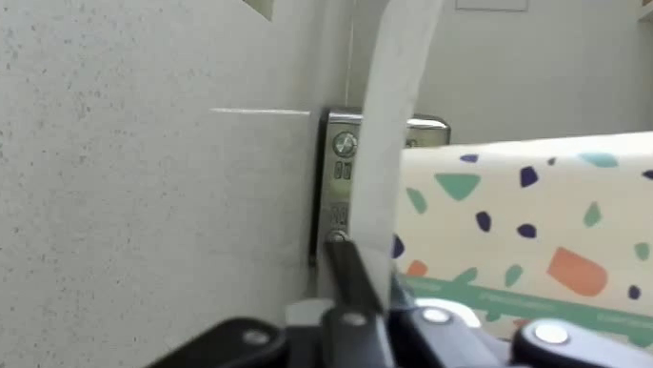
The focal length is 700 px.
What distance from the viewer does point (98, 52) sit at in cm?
36.9

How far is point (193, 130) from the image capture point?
53.5 cm

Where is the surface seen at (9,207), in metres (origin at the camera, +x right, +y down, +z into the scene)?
(-0.142, 0.010, 0.298)

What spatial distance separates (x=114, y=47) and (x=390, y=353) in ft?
1.050

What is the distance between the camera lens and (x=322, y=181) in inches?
43.64

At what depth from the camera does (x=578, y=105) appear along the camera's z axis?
134.7 centimetres

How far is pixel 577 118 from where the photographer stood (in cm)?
135.0

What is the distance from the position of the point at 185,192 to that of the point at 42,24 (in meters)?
0.231

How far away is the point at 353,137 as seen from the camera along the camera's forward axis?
1.089 m

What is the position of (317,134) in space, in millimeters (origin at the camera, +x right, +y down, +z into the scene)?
(-17, -76, 1101)

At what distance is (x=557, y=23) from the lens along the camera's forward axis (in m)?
1.346

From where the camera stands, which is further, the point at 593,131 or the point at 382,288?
the point at 593,131

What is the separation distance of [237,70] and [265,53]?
0.322ft

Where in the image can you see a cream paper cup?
[569,235]

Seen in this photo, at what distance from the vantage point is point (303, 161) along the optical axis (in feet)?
3.326

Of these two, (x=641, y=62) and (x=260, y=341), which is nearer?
(x=260, y=341)

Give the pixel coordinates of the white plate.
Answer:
[450, 311]

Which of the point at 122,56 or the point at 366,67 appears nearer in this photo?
the point at 122,56

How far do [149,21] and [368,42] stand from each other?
98.2 centimetres
